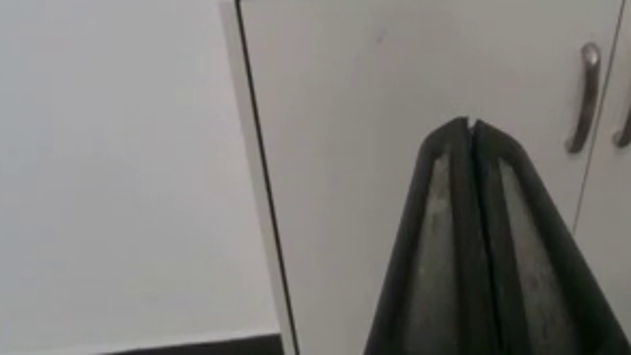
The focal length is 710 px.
Of point x=222, y=7 and point x=76, y=67, the lower depth value goes to point x=222, y=7.
In camera coordinates, point x=250, y=276 has a depth of 92 centimeters.
Looking through the camera, point x=393, y=39 is about 40 centimeters away.
The actual distance between point x=393, y=39 and point x=362, y=106 is close to 5 centimeters.
The z-distance from the camera to point x=63, y=293 is 93 centimeters.
Looking through the camera, point x=85, y=168 is about 80 centimeters away.
The depth of point x=362, y=106 is 43 centimeters.
